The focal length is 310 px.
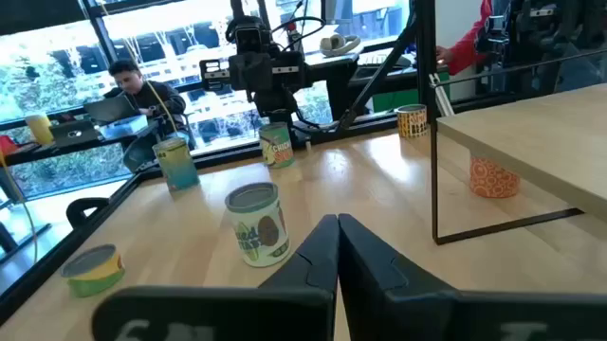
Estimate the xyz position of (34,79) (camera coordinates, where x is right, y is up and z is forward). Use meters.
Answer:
(-2.652, 0.927, 2.967)

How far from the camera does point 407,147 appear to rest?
0.641 meters

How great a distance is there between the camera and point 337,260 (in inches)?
2.85

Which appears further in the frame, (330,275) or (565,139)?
(565,139)

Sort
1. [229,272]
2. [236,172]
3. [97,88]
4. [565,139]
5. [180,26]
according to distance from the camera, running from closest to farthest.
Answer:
[565,139] < [229,272] < [236,172] < [180,26] < [97,88]

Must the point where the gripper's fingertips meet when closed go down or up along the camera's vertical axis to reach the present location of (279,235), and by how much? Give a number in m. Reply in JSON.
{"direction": "down", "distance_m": 0.055}

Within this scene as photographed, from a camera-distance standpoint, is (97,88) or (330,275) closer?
(330,275)

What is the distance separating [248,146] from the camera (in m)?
0.806

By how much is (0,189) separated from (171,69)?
5.690 ft

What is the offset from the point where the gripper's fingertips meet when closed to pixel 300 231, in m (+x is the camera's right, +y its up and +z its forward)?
(-0.018, -0.061, 0.317)

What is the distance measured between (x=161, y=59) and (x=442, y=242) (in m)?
3.341

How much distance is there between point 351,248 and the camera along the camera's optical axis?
81mm

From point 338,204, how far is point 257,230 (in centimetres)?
16.5

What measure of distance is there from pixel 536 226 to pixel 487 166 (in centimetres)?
9.4

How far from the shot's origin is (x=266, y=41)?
57.2 cm

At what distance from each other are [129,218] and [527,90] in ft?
3.149

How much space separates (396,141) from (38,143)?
236.6 centimetres

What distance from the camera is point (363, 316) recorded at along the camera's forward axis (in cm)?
7.3

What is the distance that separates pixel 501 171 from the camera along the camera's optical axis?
400mm

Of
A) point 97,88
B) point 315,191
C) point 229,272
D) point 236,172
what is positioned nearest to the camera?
point 229,272

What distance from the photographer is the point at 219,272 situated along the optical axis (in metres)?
0.378

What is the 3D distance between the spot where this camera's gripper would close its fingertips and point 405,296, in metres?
0.057

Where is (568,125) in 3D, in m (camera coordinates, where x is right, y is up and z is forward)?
(0.191, 0.035, 0.221)

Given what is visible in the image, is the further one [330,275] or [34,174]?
[34,174]

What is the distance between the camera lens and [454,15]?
2.804 metres

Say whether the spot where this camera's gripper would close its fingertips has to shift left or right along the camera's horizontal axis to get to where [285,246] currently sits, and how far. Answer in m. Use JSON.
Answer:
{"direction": "left", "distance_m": 0.036}

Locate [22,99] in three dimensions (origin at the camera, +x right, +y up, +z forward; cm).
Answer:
(-278.0, 72.5, 297.7)
